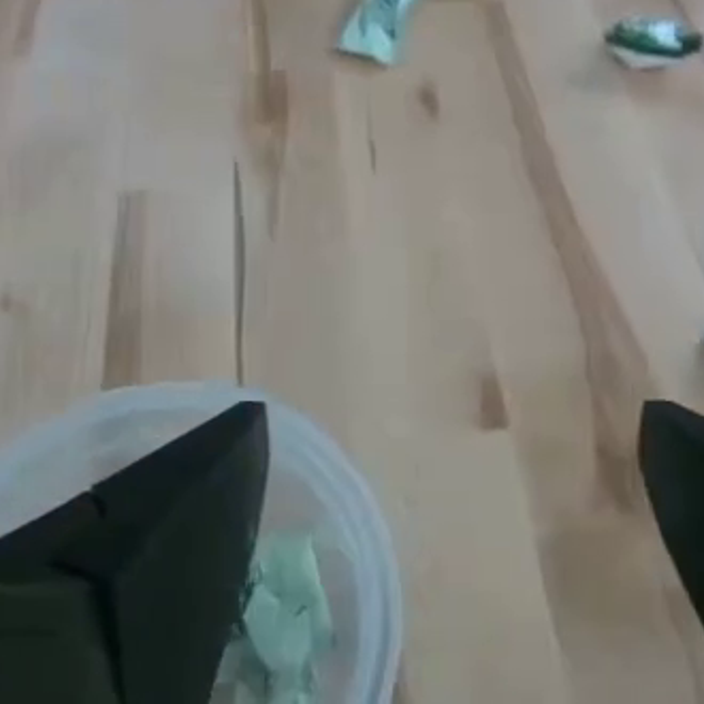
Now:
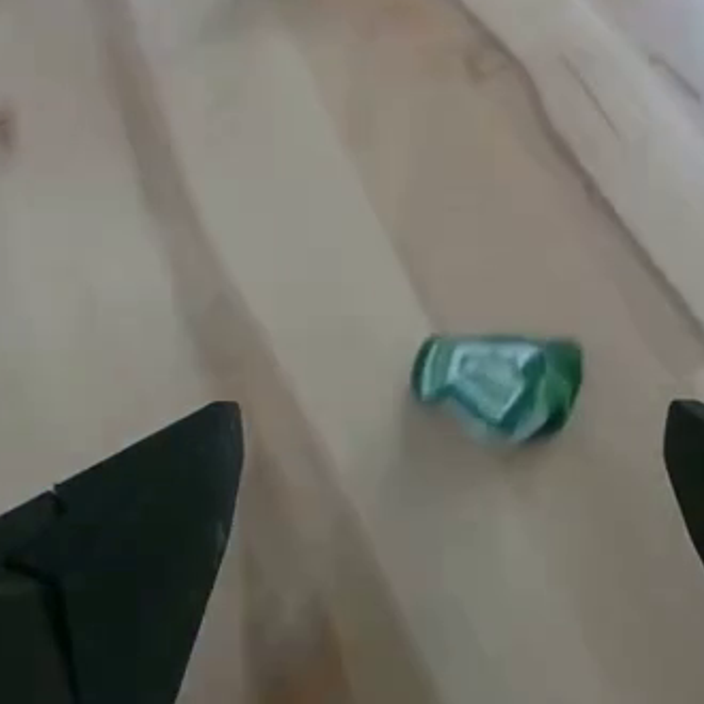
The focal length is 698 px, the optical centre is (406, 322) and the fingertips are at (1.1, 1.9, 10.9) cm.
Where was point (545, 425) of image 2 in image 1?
out of view
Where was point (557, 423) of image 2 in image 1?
out of view
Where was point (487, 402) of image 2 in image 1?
out of view
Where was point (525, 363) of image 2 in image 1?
out of view
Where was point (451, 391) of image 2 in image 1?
out of view
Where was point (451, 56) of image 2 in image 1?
out of view
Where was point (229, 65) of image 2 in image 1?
[588, 108]
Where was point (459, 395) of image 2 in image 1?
out of view
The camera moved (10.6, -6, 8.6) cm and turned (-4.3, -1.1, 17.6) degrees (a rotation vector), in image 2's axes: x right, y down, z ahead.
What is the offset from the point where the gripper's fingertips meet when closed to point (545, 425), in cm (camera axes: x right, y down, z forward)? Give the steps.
In image 1: out of view, so can't triangulate
Depth ≈ 14.2 cm
Right of the camera = (x − centre x) × depth ÷ focal length = (545 − 406) × 14.2 ÷ 698 = 2.8 cm
Down from the camera = (y − centre y) × depth ÷ focal length = (425 − 322) × 14.2 ÷ 698 = 2.1 cm
From the fingertips = (right, down, depth) − fingertips = (2.8, 2.1, 14.2) − (1.1, 1.9, 10.9) = (1.7, 0.2, 3.3) cm
Between the fingers? no
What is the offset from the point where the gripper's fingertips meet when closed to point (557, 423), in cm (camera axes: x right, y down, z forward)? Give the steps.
In image 1: out of view, so can't triangulate
Depth ≈ 14.2 cm
Right of the camera = (x − centre x) × depth ÷ focal length = (557 − 406) × 14.2 ÷ 698 = 3.1 cm
Down from the camera = (y − centre y) × depth ÷ focal length = (423 − 322) × 14.2 ÷ 698 = 2.1 cm
From the fingertips = (right, down, depth) − fingertips = (3.1, 2.1, 14.2) − (1.1, 1.9, 10.9) = (2.0, 0.2, 3.3) cm
Between the fingers? no
